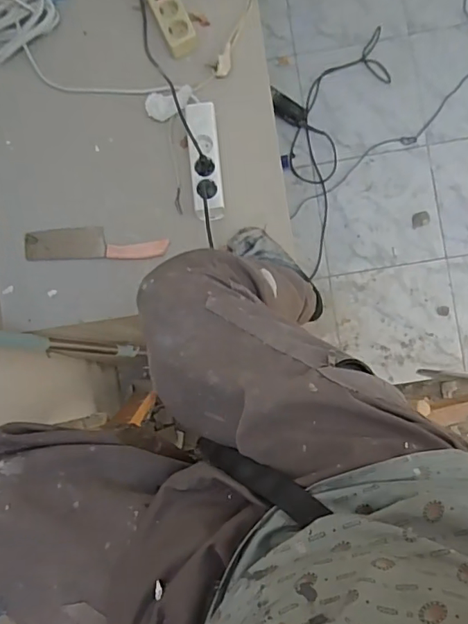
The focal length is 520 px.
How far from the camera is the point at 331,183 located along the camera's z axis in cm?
182.3

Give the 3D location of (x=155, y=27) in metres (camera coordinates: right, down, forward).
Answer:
(-0.147, -0.530, 1.073)

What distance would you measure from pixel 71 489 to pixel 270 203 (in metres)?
0.693

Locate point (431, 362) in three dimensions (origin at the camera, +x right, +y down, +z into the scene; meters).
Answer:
(0.664, 0.175, 1.708)

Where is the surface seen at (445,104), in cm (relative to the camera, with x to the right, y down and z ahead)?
(70.8, -67.7, 182.3)

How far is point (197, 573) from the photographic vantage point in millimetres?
399

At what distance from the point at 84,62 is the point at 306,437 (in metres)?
0.950

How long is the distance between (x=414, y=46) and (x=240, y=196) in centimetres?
122.1

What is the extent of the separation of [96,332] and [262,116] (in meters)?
0.531

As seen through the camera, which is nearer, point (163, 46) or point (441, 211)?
point (163, 46)

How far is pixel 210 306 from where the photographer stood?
1.722 ft

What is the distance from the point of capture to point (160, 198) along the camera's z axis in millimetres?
1049

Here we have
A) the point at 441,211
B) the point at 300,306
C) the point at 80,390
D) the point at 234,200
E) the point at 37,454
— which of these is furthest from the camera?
the point at 441,211

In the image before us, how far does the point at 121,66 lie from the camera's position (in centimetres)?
108.0

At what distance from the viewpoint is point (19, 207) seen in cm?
105.0

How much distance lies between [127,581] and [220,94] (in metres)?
0.900

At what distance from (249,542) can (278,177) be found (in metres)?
0.760

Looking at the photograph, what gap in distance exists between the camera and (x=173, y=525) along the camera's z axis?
0.435 metres

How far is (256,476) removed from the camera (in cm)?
44.3

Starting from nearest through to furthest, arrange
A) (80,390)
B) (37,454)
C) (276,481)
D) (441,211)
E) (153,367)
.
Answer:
(276,481)
(37,454)
(153,367)
(80,390)
(441,211)

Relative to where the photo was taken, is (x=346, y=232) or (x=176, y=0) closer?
(x=176, y=0)

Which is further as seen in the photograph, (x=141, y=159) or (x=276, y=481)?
(x=141, y=159)

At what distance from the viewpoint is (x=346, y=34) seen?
1.883m
